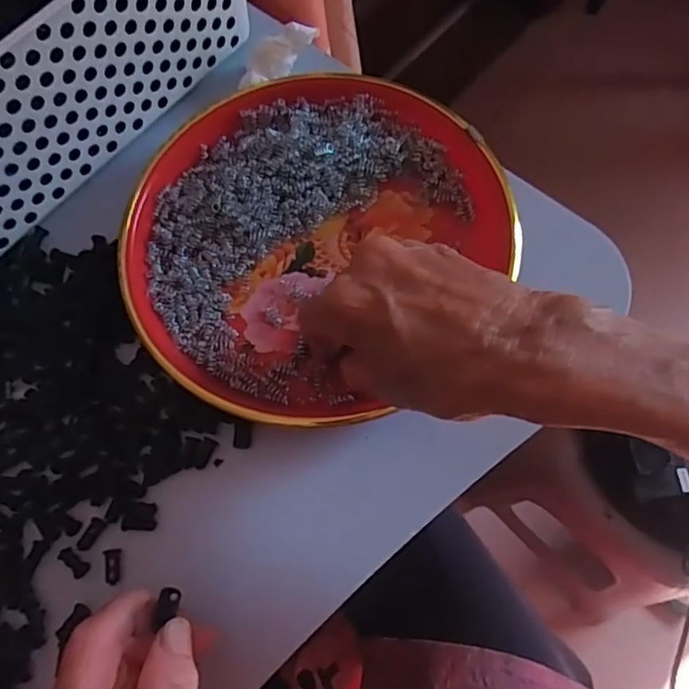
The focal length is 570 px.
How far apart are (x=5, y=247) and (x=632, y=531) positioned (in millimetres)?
681

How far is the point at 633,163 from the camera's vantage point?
166.0cm

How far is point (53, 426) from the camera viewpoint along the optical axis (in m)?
0.31

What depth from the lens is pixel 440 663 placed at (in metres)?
0.42

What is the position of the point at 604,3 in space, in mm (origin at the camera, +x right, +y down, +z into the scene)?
(658, -864, 1435)

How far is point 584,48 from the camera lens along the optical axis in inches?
59.18

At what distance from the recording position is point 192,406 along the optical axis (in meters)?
0.31

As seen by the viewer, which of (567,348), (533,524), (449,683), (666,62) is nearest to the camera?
(567,348)

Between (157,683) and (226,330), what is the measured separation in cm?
17.3

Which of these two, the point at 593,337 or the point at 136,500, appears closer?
the point at 593,337

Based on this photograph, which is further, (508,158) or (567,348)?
(508,158)

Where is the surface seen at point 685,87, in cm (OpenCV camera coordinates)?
(90.9, -68.7, 151.1)

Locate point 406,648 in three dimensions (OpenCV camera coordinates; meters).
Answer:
(0.049, 0.239, 0.446)

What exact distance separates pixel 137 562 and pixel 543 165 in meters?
1.71

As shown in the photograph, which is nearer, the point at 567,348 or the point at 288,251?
the point at 567,348

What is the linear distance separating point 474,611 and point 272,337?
31.8cm

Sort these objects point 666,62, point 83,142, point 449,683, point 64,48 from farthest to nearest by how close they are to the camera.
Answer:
point 666,62 > point 449,683 > point 83,142 > point 64,48

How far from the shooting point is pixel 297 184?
34.0cm

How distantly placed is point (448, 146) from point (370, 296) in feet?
0.54

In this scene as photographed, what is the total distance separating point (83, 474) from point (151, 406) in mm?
49

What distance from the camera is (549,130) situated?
164.0 centimetres

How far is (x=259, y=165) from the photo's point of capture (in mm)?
341

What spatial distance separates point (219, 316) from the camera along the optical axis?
1.066 ft
